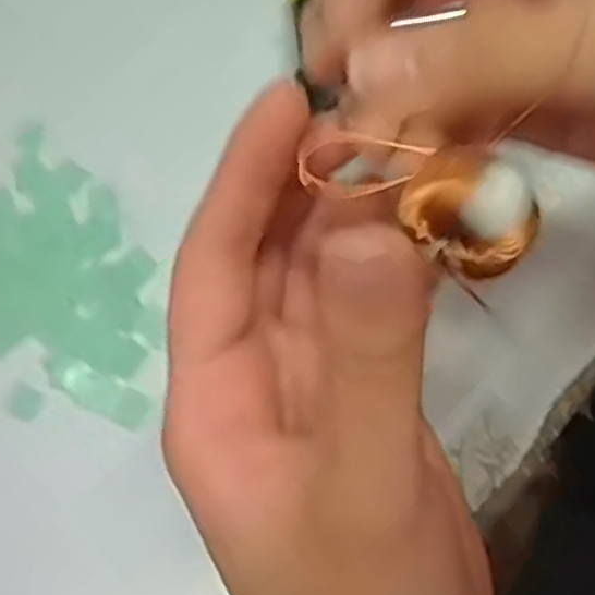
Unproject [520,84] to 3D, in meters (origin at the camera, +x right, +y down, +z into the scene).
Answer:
(0.047, -0.045, 0.159)

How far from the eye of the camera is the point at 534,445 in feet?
0.840

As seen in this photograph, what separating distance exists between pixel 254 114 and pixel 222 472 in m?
0.075

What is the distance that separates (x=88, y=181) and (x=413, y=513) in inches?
7.35

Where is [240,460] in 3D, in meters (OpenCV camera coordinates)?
(-0.011, 0.032, 0.170)

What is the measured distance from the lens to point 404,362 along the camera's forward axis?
0.476ft

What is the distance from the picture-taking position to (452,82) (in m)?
0.157

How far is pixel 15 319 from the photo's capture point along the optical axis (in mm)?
279

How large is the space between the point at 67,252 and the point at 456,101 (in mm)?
167

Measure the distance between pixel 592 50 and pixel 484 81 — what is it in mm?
24

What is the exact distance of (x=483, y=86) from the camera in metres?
0.159

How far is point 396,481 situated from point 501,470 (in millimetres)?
119

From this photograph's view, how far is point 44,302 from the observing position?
280mm

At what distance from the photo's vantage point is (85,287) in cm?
28.1

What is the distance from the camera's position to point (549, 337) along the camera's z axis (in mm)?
269

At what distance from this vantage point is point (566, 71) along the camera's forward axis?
15.8cm

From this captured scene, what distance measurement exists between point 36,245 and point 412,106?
169 mm

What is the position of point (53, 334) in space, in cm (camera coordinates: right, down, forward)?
(-7.8, 1.1, 27.8)
